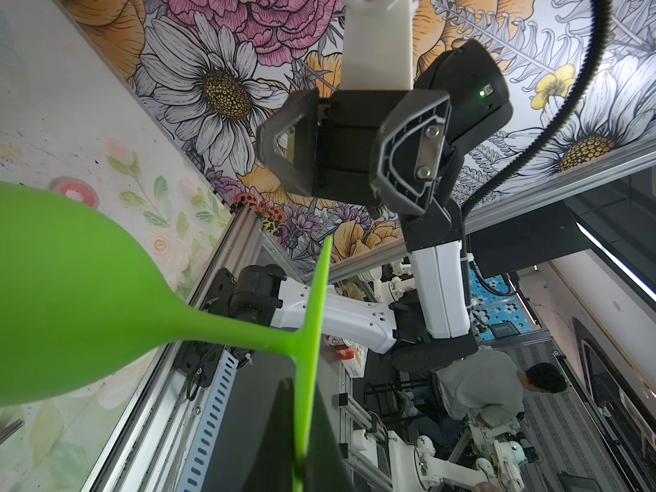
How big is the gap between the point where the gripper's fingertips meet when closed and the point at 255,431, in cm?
48.8

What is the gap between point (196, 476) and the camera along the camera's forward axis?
371 mm

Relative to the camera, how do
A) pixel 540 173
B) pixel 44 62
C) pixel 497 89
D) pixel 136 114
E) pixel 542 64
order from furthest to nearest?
pixel 540 173
pixel 542 64
pixel 136 114
pixel 44 62
pixel 497 89

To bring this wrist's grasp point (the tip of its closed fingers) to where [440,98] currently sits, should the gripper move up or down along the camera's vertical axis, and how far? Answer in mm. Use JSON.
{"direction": "up", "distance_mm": 121}

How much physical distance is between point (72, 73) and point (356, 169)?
0.514 meters

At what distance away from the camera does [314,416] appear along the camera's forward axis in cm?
7.8

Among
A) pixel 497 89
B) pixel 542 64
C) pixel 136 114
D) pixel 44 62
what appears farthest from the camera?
pixel 542 64

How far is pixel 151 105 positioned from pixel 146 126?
0.373 feet

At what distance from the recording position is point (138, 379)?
1.123 feet

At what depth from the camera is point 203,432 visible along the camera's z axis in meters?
0.399

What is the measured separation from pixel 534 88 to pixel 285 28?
0.464 meters

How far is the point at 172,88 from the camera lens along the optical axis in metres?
0.545

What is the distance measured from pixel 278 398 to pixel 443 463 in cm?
113.0

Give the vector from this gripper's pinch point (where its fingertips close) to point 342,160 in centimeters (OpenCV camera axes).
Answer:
(2.0, -10.4, 10.0)

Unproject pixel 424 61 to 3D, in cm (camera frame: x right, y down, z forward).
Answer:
(17.2, -31.4, 51.5)

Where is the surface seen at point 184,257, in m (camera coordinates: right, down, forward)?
(-0.259, 0.019, 0.470)

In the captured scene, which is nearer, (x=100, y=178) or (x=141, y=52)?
(x=100, y=178)

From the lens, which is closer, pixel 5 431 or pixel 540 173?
pixel 5 431

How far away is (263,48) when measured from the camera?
19.83 inches

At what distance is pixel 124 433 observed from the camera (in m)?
0.312

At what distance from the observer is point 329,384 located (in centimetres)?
75.4

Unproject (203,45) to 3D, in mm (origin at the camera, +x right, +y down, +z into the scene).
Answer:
(-243, -363, 501)

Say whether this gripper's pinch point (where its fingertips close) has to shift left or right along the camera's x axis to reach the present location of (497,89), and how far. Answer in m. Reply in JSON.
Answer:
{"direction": "right", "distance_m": 0.137}

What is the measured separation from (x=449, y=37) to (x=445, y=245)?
38.3cm

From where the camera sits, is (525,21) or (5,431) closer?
(5,431)

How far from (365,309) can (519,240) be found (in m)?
0.532

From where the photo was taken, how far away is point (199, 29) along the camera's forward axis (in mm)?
485
